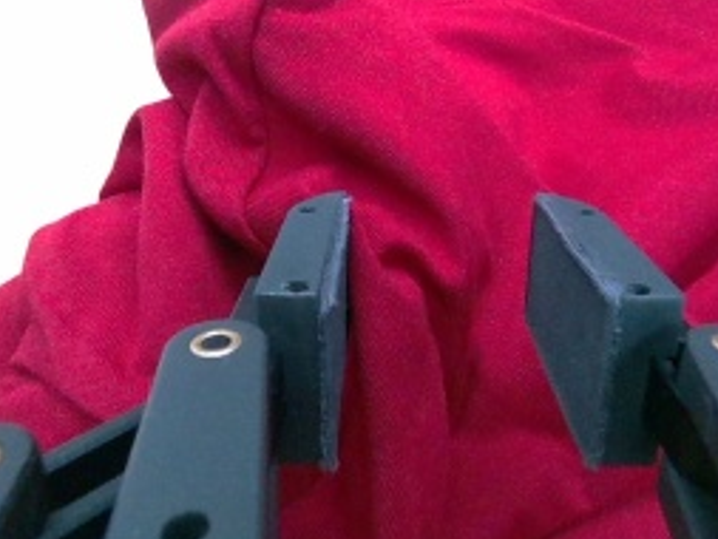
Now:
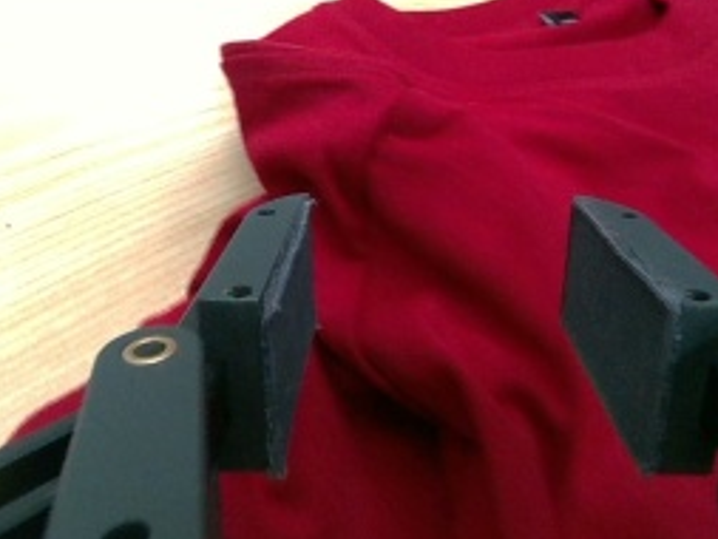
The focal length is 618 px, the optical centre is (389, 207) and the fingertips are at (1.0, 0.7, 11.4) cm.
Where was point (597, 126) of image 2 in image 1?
[532, 24]
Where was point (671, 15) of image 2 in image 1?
out of view
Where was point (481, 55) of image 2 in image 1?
out of view
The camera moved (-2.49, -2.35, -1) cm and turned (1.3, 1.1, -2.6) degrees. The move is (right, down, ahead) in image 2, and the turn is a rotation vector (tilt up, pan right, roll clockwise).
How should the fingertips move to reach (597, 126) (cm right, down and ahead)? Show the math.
In image 1: (532, 24)
Lens distortion: small
Corrected for the turn = (532, 24) rotated by (-1.3, -1.1, 2.6) degrees = (526, 46)
Parallax in y = 46 − 126 = -80 px
Pixels from centre = 46 − 207 = -161 px
Depth = (focal length × move down − pixels from centre × move ahead) / parallax = (618 × (-2.35) − (-161) × (-1)) / (-80) = (-1452.3 − 161) / (-80) = -1613.3 / (-80) = 20.2 cm
Right of the camera = (x − centre x) × depth / focal length = (597 − 389) × 20.2 / 618 = 6.8 cm
Down from the camera = (y − centre y) × depth / focal length = (126 − 207) × 20.2 / 618 = -2.6 cm
Offset = (right, down, depth) − fingertips = (6.8, -2.6, 20.2) − (1.0, 0.7, 11.4) = (5.8, -3.3, 8.8) cm
Between the fingers? no
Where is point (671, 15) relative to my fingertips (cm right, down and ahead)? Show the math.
In image 1: out of view, so can't triangulate
Depth ≈ 25.6 cm
Right of the camera = (x − centre x) × depth / focal length = (671 − 389) × 25.6 / 618 = 11.7 cm
Down from the camera = (y − centre y) × depth / focal length = (15 − 207) × 25.6 / 618 = -8.0 cm
Offset = (right, down, depth) − fingertips = (11.7, -8.0, 25.6) − (1.0, 0.7, 11.4) = (10.7, -8.7, 14.2) cm
Between the fingers? no
